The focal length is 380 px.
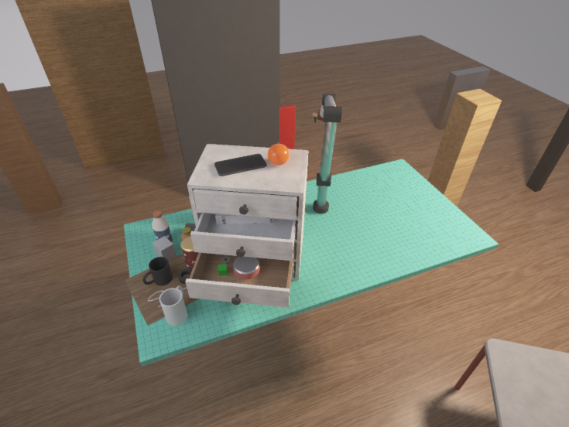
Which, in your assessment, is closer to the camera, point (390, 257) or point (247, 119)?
point (390, 257)

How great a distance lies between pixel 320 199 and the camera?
157.8 cm

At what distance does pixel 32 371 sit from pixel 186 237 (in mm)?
1419

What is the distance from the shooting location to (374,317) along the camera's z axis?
229.7cm

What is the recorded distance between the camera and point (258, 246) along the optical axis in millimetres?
1112

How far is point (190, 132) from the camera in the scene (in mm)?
2769

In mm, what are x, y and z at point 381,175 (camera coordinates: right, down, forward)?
(465, -184, 1830)

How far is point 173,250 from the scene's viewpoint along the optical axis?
1392mm

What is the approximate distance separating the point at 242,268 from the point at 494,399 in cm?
116.8

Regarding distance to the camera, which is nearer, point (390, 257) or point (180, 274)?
point (180, 274)

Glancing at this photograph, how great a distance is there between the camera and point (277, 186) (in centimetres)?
110.1

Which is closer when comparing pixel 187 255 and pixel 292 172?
pixel 292 172

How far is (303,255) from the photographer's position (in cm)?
143.4

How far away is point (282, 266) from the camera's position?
1245 millimetres

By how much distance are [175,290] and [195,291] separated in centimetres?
9.6

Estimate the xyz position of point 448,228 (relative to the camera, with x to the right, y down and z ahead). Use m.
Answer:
(0.670, 0.062, 1.556)

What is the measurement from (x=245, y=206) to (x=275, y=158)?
0.171 meters

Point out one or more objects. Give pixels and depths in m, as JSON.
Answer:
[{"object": "phone", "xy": [240, 165], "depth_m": 1.167}, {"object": "mug", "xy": [160, 275], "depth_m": 1.279}, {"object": "bottle", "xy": [161, 227], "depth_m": 1.379}, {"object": "block", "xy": [164, 248], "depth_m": 1.354}]
